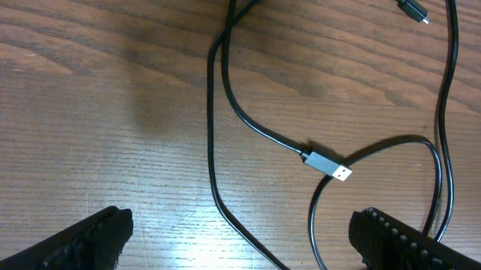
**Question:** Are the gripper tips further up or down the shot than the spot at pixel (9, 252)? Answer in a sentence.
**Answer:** The gripper tips are further up in the shot.

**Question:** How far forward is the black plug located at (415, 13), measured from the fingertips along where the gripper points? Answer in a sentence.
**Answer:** Counting only the direction the gripper points, the black plug located at (415, 13) is ahead of the jaw tips by 15.0 centimeters.

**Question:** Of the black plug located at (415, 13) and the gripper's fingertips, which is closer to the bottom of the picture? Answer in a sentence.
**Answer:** The gripper's fingertips are nearer the bottom of the picture than the black plug located at (415, 13).

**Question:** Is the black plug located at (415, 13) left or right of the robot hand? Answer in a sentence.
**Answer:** Compared with the jaws, the black plug located at (415, 13) is off to the right.

